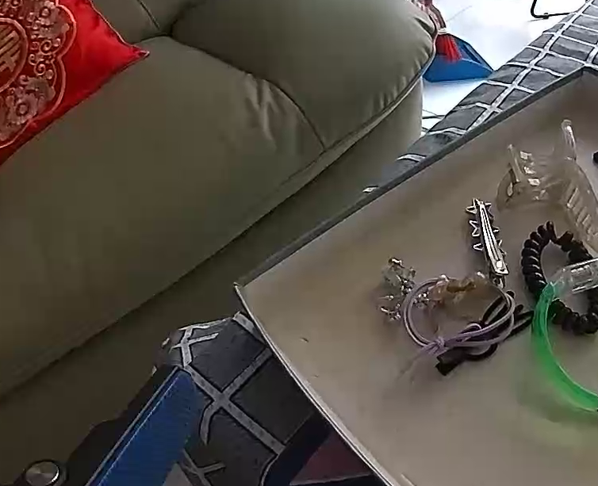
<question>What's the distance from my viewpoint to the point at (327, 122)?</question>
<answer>557 millimetres</answer>
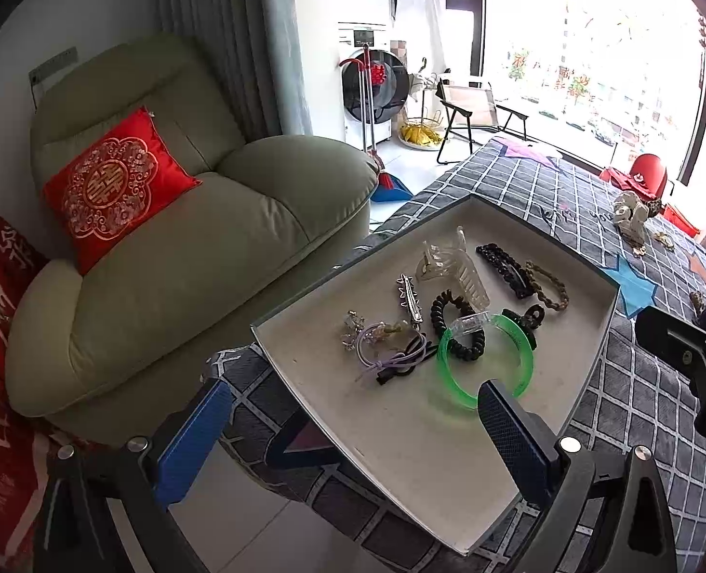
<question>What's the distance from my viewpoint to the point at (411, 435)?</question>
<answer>180 millimetres</answer>
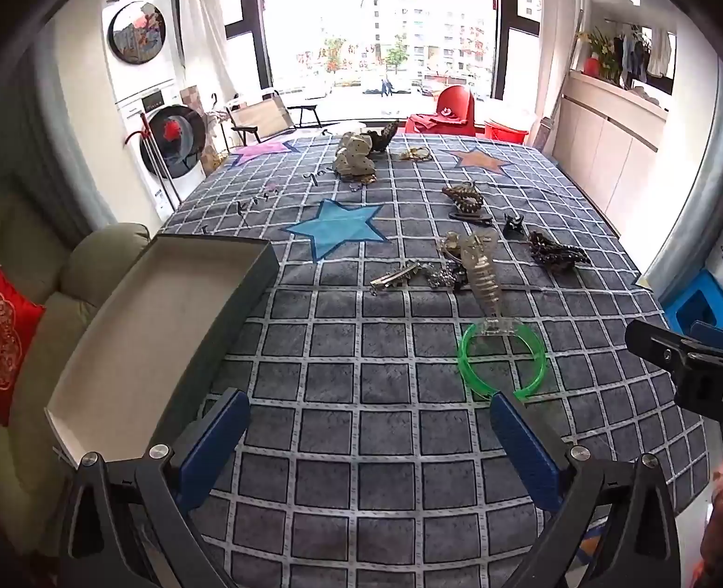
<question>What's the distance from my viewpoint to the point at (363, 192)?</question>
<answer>400 millimetres</answer>
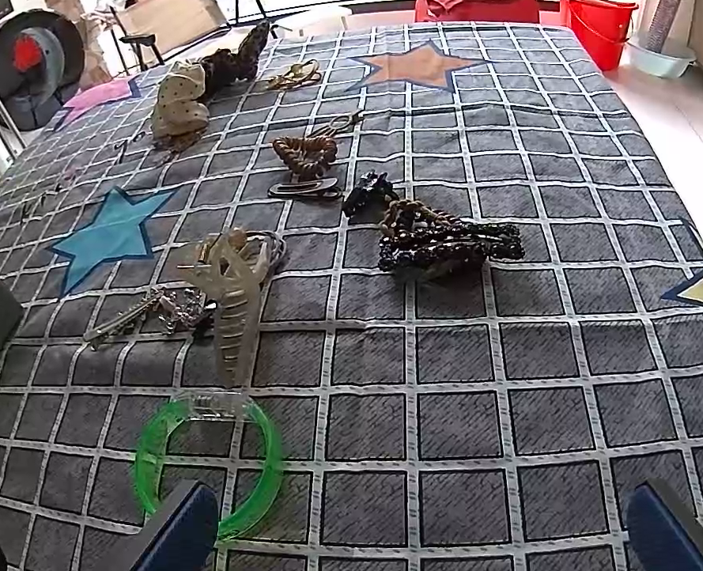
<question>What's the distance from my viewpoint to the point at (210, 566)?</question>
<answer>184 millimetres</answer>
